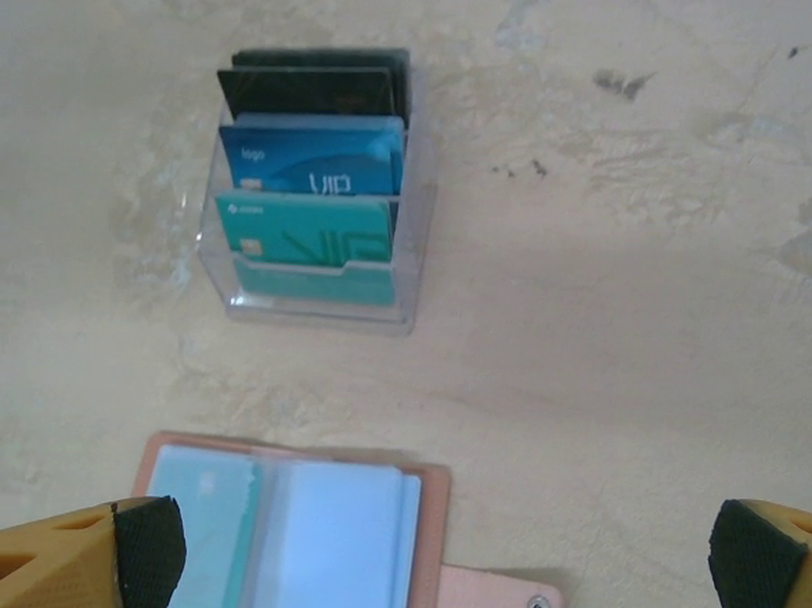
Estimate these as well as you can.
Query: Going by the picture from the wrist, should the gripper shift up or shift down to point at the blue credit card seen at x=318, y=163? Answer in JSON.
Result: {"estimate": "up"}
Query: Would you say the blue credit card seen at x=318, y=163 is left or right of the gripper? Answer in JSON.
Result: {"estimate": "left"}
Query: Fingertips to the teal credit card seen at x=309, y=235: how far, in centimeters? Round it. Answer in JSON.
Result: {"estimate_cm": 20}
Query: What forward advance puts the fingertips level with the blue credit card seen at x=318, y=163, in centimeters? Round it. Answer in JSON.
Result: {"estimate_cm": 21}
